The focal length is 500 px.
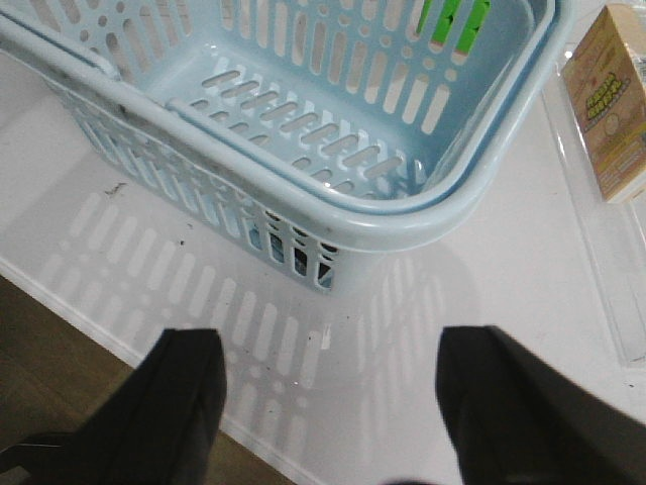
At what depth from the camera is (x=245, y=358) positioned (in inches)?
14.06

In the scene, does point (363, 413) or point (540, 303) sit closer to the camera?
point (363, 413)

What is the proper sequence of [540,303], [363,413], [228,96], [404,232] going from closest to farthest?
[404,232], [363,413], [540,303], [228,96]

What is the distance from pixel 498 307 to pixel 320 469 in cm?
18.0

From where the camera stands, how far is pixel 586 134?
0.46 meters

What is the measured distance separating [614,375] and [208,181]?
32.6cm

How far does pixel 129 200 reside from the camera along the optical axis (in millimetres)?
407

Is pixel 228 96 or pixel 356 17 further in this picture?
pixel 228 96

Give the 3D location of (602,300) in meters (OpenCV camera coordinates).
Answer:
(0.226, 0.056, 0.401)

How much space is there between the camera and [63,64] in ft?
0.77

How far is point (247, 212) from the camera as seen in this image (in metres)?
0.31

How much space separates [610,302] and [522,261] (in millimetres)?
74

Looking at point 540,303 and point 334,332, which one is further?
point 540,303

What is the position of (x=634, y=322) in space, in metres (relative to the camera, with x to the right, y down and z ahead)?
(0.247, 0.072, 0.394)

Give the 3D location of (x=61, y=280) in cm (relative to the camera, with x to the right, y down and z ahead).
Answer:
(-19.2, 3.7, 37.3)

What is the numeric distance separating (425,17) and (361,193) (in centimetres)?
14.1

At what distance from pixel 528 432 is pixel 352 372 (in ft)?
0.94

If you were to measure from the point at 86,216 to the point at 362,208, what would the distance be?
27.9cm

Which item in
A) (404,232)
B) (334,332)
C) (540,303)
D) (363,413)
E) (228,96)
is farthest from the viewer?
(228,96)

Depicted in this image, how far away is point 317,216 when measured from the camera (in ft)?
0.68

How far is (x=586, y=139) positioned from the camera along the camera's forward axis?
0.46 m

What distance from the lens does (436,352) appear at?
37.1 centimetres

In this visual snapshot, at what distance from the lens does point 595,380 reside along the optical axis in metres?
0.37
